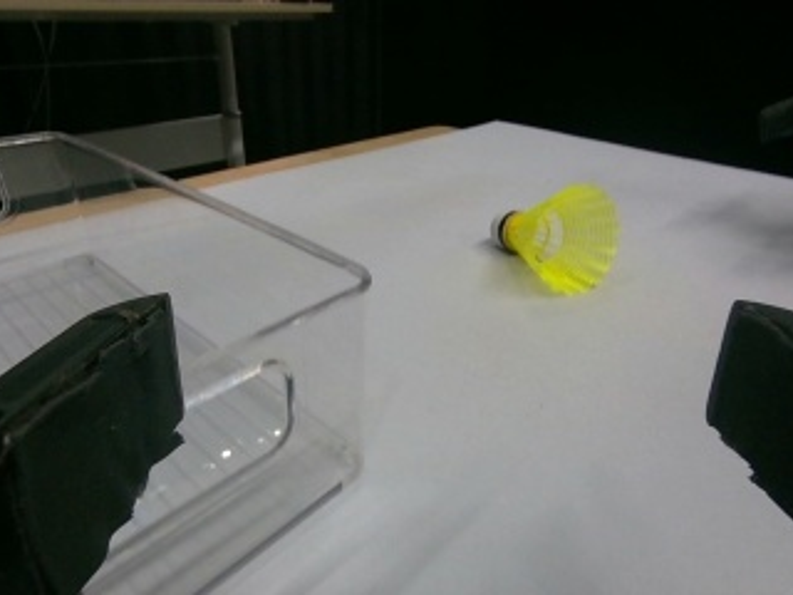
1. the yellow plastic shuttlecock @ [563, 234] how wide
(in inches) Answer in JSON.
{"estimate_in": 2.3}
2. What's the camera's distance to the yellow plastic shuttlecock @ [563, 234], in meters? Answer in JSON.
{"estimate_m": 0.332}
